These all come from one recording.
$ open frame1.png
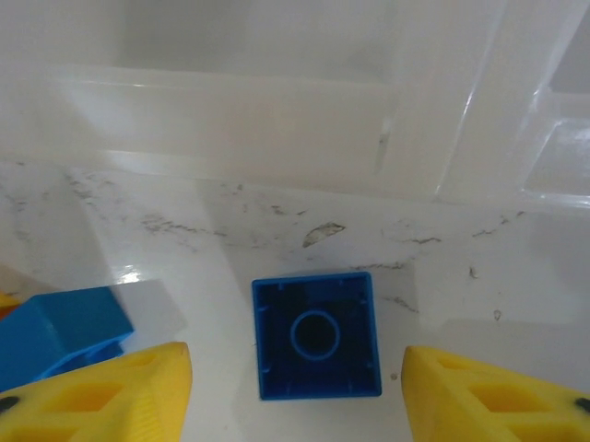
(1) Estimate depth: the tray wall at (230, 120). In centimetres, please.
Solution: approximately 8.6 cm
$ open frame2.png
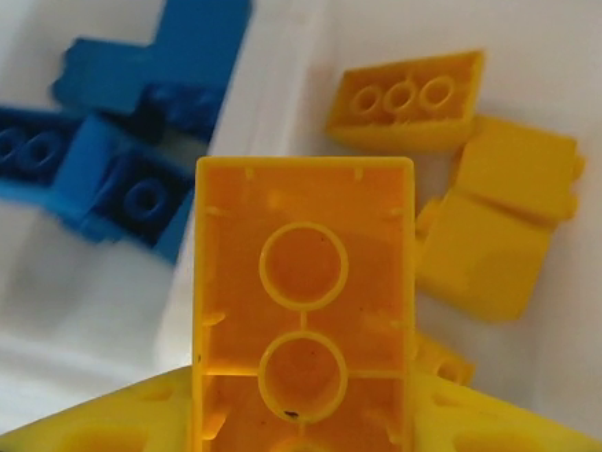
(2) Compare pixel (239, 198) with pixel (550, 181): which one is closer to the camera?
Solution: pixel (239, 198)
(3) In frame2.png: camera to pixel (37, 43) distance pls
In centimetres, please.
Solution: approximately 21.5 cm
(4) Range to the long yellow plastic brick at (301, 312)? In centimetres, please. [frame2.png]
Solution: approximately 7.4 cm
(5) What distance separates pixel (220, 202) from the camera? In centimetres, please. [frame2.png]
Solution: approximately 7.6 cm
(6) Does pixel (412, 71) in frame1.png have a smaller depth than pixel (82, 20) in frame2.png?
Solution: yes
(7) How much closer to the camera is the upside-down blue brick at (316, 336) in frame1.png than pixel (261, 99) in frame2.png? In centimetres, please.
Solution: 5.8 cm
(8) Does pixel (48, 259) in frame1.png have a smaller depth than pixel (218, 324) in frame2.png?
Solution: no
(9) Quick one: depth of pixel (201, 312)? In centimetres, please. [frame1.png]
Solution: approximately 12.2 cm
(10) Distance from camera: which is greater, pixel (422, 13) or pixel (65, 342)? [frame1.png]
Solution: pixel (422, 13)
